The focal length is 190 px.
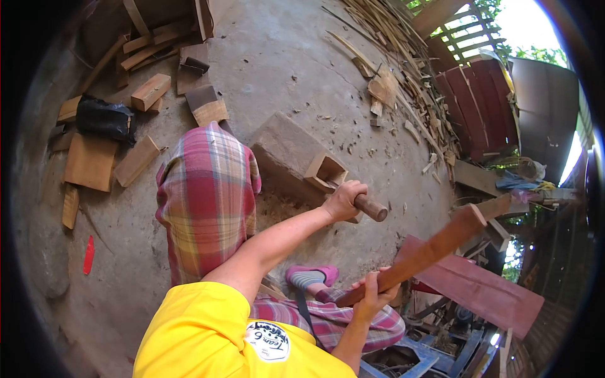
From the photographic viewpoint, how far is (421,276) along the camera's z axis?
2.876 feet

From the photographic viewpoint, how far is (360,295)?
1.097 feet

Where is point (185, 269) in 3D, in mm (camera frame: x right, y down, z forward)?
(-161, 101, 205)

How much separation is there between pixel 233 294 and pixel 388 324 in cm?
45.3

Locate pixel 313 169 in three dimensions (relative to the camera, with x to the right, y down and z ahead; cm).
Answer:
(2.1, -7.4, 57.8)

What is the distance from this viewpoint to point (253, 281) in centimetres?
23.2

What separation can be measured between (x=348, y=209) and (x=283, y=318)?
277mm

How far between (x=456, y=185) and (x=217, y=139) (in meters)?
2.282

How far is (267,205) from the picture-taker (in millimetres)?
679

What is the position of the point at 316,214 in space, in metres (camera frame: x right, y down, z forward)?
(0.023, 0.044, 0.417)

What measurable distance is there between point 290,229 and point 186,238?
0.206 m

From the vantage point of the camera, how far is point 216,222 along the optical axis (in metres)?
0.188

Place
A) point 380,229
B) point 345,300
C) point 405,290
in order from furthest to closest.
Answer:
point 405,290 → point 380,229 → point 345,300

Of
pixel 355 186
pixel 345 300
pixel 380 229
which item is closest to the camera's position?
pixel 345 300

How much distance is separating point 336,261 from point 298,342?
0.637 m

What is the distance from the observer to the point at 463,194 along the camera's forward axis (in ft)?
5.610

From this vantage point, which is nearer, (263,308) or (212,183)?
(212,183)

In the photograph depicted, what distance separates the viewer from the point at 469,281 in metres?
0.624

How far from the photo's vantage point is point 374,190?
37.57 inches

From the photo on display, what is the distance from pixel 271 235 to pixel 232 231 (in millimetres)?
112

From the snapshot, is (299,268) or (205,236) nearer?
(205,236)

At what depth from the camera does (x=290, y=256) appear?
72.2cm

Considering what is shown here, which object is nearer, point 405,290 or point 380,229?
point 380,229
